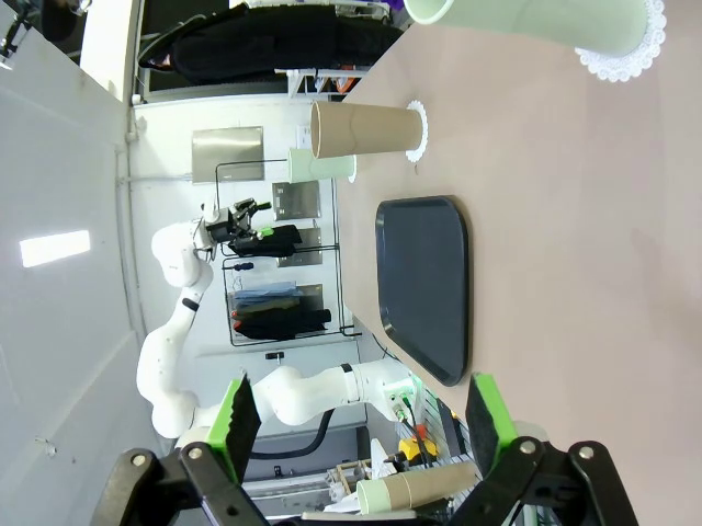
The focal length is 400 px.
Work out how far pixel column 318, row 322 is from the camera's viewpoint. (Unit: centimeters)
427.8 centimeters
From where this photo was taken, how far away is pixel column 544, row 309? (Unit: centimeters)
34.6 centimeters
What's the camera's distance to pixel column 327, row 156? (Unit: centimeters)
55.8 centimeters
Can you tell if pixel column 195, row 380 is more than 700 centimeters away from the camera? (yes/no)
no
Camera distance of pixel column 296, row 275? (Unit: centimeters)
431.5 centimeters
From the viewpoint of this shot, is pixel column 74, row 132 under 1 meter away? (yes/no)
no
